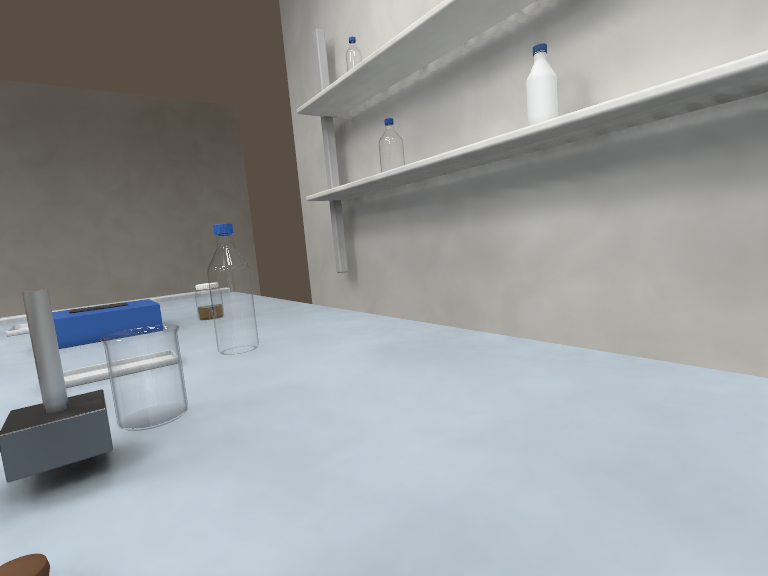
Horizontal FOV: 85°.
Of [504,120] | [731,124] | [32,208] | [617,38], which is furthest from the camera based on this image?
[32,208]

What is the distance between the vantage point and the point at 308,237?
3.20 meters

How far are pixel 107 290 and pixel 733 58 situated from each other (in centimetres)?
620.2

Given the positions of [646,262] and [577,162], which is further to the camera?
[577,162]

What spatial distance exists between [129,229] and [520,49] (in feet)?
18.00

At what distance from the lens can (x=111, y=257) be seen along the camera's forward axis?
5.36 m

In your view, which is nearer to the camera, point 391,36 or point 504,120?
point 504,120

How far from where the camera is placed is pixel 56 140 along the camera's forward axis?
4.99m

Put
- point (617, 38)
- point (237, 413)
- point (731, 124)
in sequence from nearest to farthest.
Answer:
1. point (237, 413)
2. point (731, 124)
3. point (617, 38)

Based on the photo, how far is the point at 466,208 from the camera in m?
1.87

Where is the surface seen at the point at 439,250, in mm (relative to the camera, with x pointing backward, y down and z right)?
(-2052, -184, 273)

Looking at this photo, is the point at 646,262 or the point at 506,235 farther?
the point at 506,235

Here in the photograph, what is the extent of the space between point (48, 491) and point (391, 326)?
781 mm

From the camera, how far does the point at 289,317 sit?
141.1 cm

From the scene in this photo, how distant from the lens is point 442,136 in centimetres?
193.1

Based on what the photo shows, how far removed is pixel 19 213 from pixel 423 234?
5208mm

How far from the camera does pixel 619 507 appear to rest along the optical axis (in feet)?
1.10

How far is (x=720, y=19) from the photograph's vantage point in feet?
3.56

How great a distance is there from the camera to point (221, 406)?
64.0 centimetres

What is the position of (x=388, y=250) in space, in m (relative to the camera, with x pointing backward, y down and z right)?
(-2.392, -0.215, 0.026)

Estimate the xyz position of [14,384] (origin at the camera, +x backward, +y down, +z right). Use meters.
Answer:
(-0.874, 0.202, -0.774)

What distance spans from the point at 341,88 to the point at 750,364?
1.96 m

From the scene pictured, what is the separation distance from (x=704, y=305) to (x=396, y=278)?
4.753 feet
